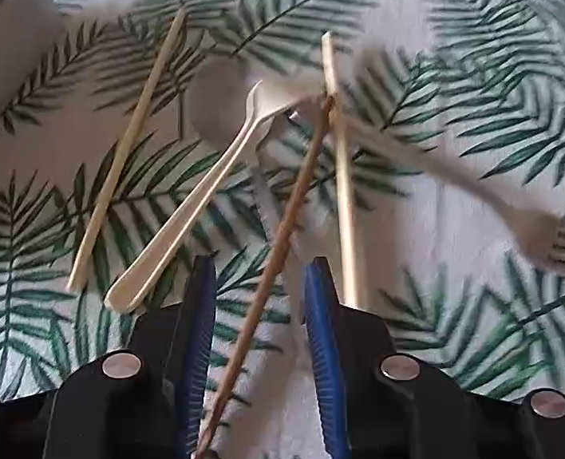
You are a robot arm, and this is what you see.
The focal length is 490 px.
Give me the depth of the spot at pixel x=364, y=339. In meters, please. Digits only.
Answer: 0.095
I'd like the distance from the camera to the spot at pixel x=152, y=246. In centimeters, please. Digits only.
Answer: 20.5
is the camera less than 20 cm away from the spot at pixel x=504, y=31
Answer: no
